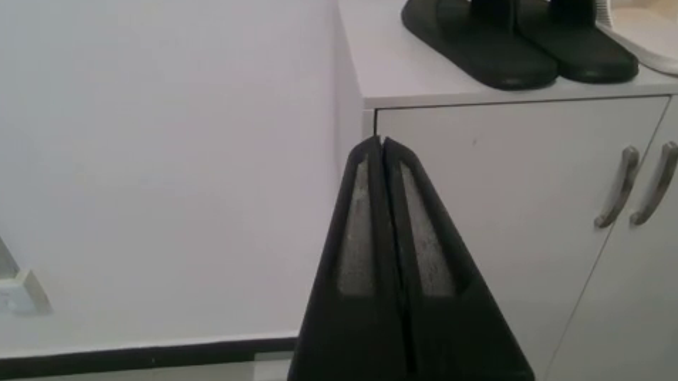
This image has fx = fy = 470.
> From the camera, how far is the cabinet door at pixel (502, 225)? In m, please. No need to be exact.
I'd estimate 0.43 m.
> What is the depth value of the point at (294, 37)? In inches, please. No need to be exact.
23 in.
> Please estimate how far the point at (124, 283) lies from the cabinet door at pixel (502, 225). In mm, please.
It's about 658 mm.
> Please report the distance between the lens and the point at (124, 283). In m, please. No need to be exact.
0.81 m or so.
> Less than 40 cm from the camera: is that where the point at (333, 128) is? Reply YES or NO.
NO
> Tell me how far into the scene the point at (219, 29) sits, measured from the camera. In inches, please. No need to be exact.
It's 22 in away.
